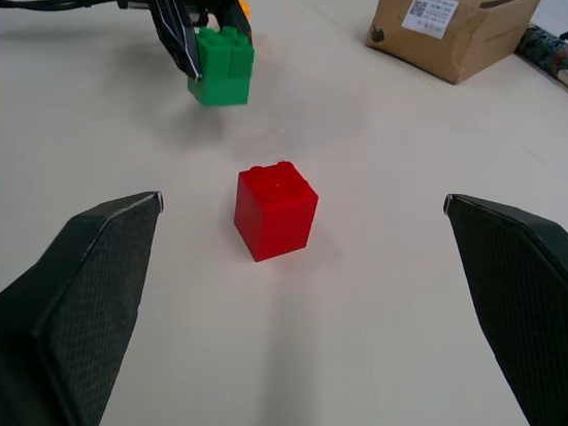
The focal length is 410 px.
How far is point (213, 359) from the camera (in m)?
0.161
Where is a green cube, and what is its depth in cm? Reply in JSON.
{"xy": [226, 52], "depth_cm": 24.0}
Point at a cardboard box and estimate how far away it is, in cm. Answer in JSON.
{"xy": [453, 19], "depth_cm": 40.1}
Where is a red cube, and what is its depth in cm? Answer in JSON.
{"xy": [276, 201], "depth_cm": 18.4}
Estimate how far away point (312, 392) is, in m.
0.156
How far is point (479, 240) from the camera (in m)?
0.085
